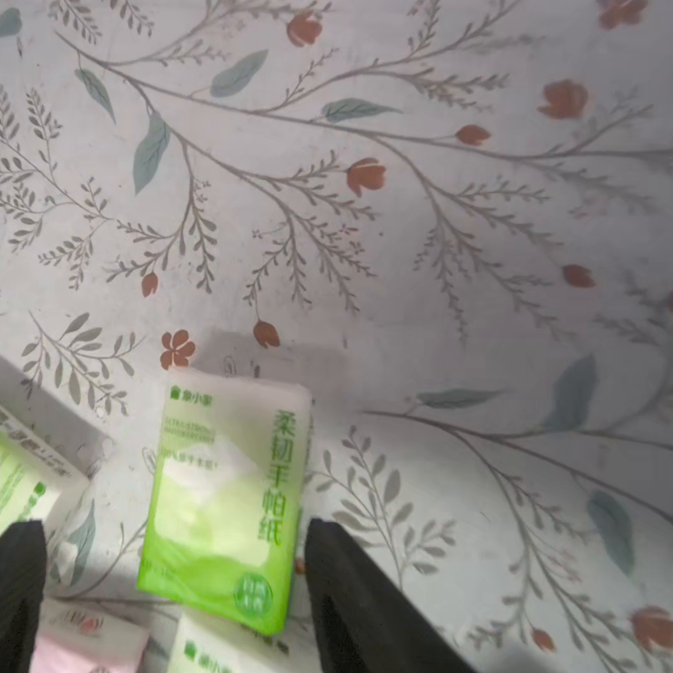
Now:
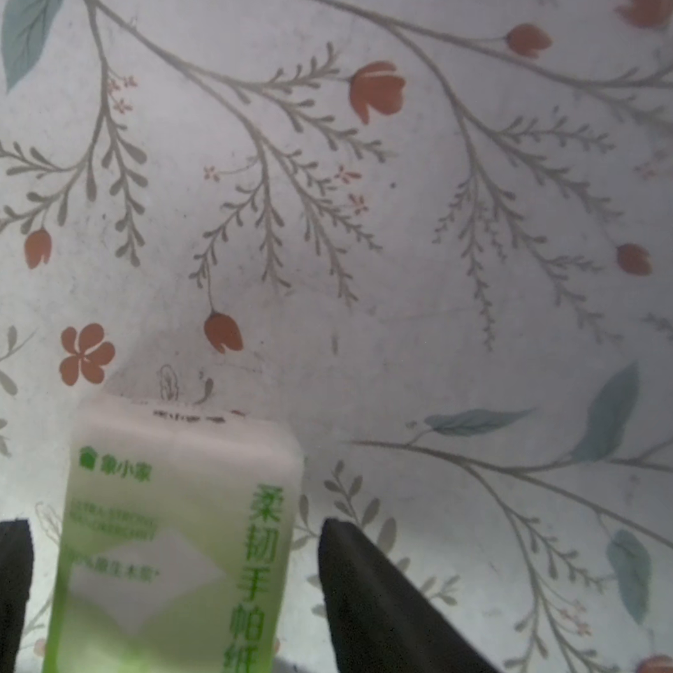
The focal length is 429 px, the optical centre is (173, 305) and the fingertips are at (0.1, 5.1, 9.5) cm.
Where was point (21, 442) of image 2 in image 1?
[134, 407]
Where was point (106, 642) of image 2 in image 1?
[184, 508]
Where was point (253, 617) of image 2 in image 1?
[278, 500]
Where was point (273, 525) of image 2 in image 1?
[289, 437]
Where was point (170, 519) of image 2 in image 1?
[223, 429]
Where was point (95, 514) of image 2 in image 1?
[178, 426]
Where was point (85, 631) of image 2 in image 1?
[172, 501]
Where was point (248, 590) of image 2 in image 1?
[274, 480]
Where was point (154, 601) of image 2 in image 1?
[214, 482]
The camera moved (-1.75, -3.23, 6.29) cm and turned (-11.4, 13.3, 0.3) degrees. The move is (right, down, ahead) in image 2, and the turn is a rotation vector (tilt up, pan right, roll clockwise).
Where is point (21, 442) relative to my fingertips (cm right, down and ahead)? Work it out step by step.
Same point in image 1: (134, 407)
Lens distortion: small
Without the rotation = (134, 407) rotated by (11.4, -13.3, -0.3) degrees = (32, 323)
Disparity in y = 323 − 442 = -119 px
Pixels from centre = 323 − 305 = 18 px
Depth = (focal length × move down − pixels from centre × move ahead) ÷ disparity = (429 × (-3.23) − 18 × 6.29) ÷ (-119) = (-1385.67 − 113.22) ÷ (-119) = -1498.89 ÷ (-119) = 12.6 cm
Right of the camera ≈ -4.5 cm
Down from the camera ≈ 3.8 cm
Offset = (right, down, depth) − fingertips = (-4.5, 3.8, 12.6) − (0.1, 5.1, 9.5) = (-4.6, -1.3, 3.1) cm
Would closing now pinch that exact spot? no
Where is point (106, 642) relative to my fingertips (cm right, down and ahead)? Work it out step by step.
Same point in image 1: (184, 508)
Lens distortion: small
Without the rotation = (184, 508) rotated by (11.4, -13.3, -0.3) degrees = (86, 414)
Disparity in y = 414 − 642 = -228 px
Pixels from centre = 414 − 305 = 109 px
Depth = (focal length × move down − pixels from centre × move ahead) ÷ disparity = (429 × (-3.23) − 109 × 6.29) ÷ (-228) = (-1385.67 − 685.61) ÷ (-228) = -2071.28 ÷ (-228) = 9.1 cm
Right of the camera ≈ -1.4 cm
Down from the camera ≈ 6.7 cm
Offset = (right, down, depth) − fingertips = (-1.4, 6.7, 9.1) − (0.1, 5.1, 9.5) = (-1.5, 1.6, -0.4) cm
Would closing now pinch that exact spot? maybe
